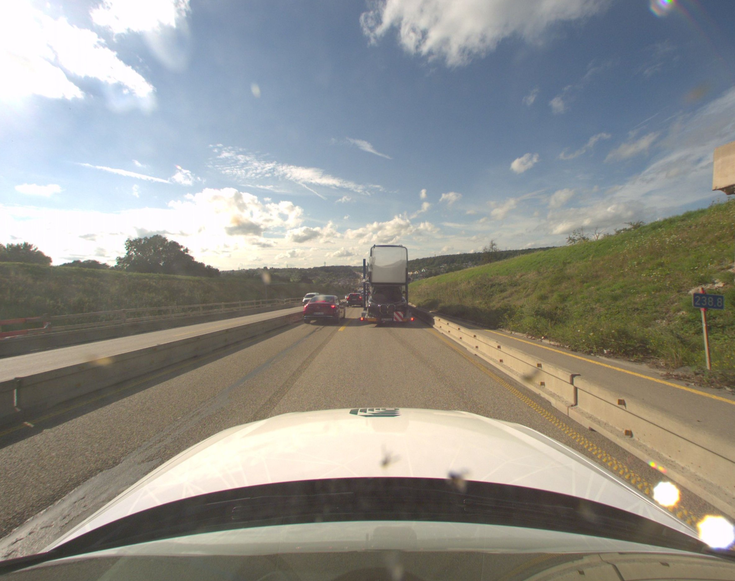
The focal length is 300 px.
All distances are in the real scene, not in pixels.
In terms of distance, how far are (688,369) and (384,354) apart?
18.1 ft

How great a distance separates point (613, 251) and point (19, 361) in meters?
25.1

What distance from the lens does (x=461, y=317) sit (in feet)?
56.0

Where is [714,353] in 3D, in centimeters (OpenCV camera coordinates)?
(624, 111, 540)

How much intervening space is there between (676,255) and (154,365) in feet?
59.5

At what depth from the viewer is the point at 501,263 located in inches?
1769

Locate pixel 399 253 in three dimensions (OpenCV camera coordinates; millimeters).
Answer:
(1505, -1694, 14184)

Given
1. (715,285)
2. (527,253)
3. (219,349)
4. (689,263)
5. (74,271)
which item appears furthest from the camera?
(74,271)

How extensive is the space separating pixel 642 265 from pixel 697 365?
1095cm

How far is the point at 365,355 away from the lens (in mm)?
7545

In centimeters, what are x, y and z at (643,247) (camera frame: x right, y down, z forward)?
(1286, -195, 1403)

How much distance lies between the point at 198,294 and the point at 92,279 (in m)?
25.0

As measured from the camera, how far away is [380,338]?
10201 mm

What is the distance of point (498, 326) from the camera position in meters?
12.1

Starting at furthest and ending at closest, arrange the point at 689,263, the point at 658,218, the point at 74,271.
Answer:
1. the point at 74,271
2. the point at 658,218
3. the point at 689,263

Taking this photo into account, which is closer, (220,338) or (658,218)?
(220,338)

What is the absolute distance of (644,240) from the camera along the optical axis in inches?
608

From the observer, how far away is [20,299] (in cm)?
3905

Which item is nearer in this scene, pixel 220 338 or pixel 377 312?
pixel 220 338

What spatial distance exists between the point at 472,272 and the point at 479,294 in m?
28.3

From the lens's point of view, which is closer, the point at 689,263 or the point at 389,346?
the point at 389,346

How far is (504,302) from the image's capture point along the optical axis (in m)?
20.0

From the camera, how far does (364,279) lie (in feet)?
50.5
